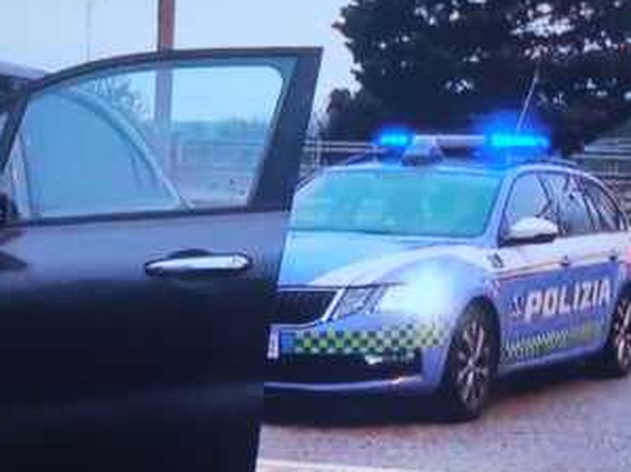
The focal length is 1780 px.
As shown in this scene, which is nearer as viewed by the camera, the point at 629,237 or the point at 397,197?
the point at 397,197

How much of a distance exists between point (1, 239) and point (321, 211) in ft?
18.0

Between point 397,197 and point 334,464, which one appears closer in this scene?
point 334,464

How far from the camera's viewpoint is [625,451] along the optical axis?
8.26 metres

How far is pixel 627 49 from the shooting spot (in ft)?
53.7

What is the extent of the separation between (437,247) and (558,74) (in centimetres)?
706

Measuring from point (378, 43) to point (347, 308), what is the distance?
281 inches

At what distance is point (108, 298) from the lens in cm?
460

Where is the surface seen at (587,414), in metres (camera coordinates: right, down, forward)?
(1.48, 0.97, 9.63)

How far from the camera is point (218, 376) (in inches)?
185

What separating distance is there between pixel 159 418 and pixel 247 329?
33 cm

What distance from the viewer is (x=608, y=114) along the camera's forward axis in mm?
20476

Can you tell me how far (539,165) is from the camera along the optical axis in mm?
10487

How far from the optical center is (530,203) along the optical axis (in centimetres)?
1020

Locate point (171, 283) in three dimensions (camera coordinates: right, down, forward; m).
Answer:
(-0.38, 0.12, 4.66)

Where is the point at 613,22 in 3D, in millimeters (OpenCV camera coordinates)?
(2591, -1858, 15673)

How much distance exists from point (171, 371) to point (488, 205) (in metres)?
5.24

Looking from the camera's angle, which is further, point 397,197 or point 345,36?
point 345,36

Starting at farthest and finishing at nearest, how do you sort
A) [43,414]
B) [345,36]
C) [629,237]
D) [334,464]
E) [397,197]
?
[345,36] > [629,237] > [397,197] > [334,464] > [43,414]

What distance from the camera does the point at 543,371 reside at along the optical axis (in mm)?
11733

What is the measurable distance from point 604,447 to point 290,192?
13.3 feet

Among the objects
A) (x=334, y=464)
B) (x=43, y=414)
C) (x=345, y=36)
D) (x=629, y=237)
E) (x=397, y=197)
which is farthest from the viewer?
(x=345, y=36)

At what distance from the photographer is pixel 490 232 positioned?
953cm
